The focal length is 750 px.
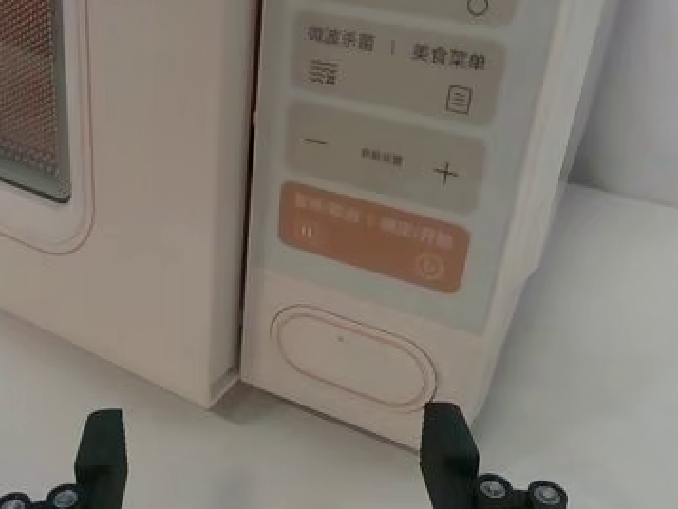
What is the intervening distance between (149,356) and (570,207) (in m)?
0.303

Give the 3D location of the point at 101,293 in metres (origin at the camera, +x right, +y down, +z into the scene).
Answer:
(-0.088, 0.015, 0.272)

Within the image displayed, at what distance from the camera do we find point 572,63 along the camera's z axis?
0.216 meters

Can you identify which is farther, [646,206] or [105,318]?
[646,206]

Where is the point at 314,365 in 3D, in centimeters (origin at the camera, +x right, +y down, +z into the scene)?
(-0.9, 3.8, 26.2)

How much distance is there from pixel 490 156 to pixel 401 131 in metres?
0.025

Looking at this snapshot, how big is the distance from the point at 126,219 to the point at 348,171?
0.269 ft

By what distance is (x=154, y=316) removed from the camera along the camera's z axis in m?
0.264

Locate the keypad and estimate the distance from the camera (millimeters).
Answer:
(401, 65), 202 millimeters

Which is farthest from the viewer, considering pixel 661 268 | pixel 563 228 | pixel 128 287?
pixel 563 228

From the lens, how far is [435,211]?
0.716 feet

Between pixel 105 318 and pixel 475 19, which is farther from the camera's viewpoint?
pixel 105 318

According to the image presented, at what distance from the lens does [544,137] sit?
203 mm

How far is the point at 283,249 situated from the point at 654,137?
1.070 ft

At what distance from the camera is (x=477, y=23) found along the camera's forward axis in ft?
0.625

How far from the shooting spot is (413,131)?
0.689 feet

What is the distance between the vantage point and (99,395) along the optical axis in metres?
0.285

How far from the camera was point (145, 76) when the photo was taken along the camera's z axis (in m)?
0.223
